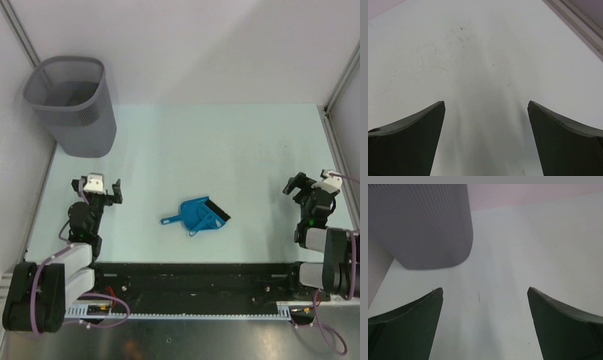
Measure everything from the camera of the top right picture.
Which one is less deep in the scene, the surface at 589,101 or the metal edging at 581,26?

surface at 589,101

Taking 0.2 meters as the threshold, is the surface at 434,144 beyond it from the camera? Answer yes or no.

no

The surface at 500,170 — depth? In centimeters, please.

17.5

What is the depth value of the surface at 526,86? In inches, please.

8.4

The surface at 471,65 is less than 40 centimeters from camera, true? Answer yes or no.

yes

